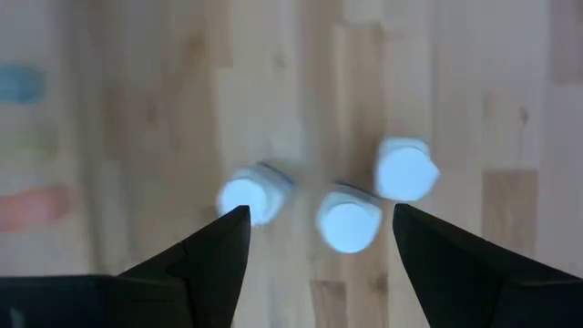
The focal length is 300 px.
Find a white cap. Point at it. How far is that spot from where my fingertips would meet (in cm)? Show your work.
Where the fingertips would meet: at (321, 218), depth ~ 11.0 cm
White cap: at (407, 172), depth ~ 20.7 cm
Ahead = object depth - fingertip depth = 20.7 - 11.0 = 9.7 cm
Right of the fingertips ~ 7.0 cm
Down from the fingertips ~ -1.5 cm
Total distance = sqrt(ahead**2 + right**2 + down**2) = sqrt(9.7**2 + 7.0**2 + (-1.5)**2) = 12.1 cm
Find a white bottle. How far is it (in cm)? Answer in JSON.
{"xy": [258, 187], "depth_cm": 23.4}
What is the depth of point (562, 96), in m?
0.254
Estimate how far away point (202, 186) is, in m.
0.335
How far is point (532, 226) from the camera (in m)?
0.272
